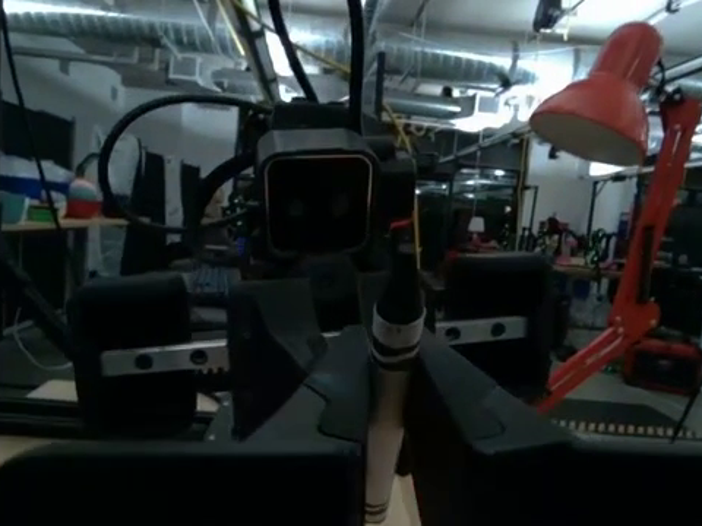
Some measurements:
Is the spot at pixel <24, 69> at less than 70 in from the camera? nope
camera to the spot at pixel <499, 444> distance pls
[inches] about 2.3 in
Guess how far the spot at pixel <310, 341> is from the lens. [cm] about 15.6 cm
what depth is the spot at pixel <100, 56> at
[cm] about 466.6 cm
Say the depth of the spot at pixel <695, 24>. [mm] about 3625 mm
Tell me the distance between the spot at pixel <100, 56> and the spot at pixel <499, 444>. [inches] about 223.2 in
